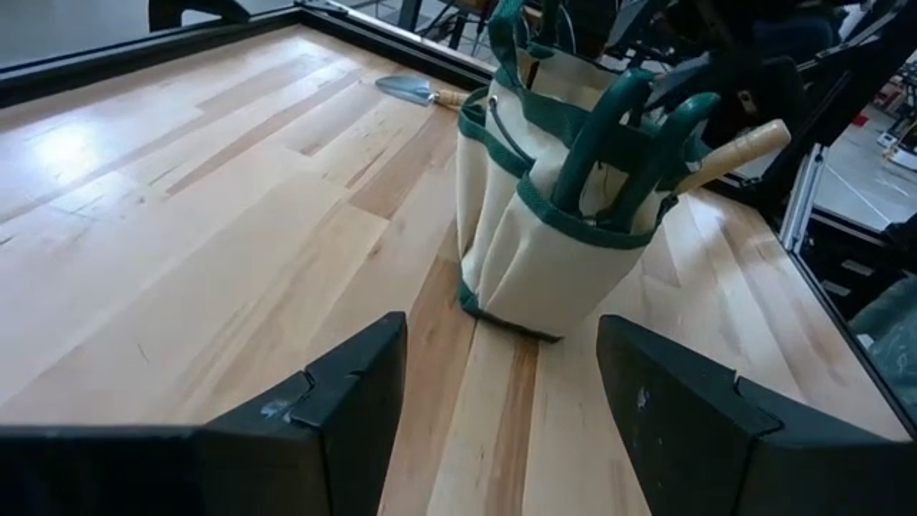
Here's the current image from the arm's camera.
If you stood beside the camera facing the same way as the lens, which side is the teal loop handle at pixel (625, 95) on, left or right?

Right.

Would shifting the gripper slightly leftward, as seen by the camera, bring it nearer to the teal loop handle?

No.

